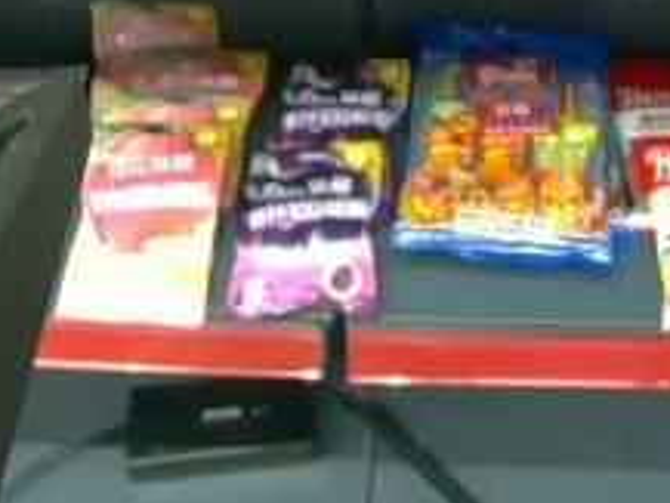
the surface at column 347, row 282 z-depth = 73 centimeters
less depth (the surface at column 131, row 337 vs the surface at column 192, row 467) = the surface at column 131, row 337
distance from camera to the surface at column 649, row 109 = 81 centimeters
